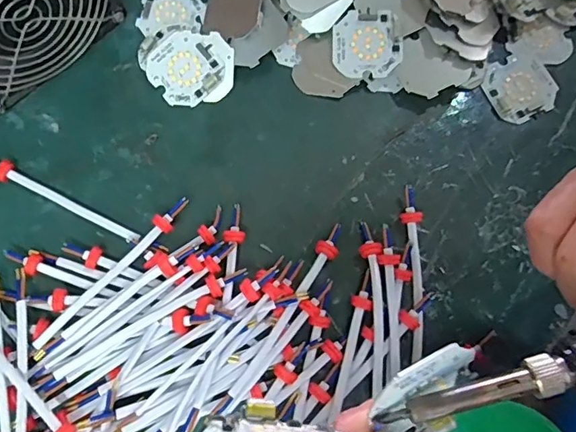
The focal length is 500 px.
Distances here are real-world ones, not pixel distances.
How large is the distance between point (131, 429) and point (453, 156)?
262 millimetres

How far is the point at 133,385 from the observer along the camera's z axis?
0.293 meters

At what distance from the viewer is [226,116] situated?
1.126ft

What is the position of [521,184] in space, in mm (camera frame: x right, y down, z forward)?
(154, -21, 338)

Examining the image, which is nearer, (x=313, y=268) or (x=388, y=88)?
(x=313, y=268)

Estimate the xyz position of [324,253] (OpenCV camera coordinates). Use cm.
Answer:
(2.3, 2.3, 31.4)

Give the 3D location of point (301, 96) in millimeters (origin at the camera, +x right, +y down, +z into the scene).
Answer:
(9, -84, 348)

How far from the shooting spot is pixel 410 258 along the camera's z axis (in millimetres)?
321

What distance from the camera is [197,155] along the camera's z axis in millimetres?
337

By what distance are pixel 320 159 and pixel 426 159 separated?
7.1 cm

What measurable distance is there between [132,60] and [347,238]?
0.196 metres

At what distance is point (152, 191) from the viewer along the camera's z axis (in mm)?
330

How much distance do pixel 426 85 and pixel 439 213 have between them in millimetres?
87

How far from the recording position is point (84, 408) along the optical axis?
284mm

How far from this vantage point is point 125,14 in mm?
356

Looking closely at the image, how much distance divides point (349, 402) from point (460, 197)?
0.148 meters

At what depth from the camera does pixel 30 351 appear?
0.293m

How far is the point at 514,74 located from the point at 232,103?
0.197m

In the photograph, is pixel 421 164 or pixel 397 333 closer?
pixel 397 333

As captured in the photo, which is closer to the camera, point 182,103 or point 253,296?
point 253,296

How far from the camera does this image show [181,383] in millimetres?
293
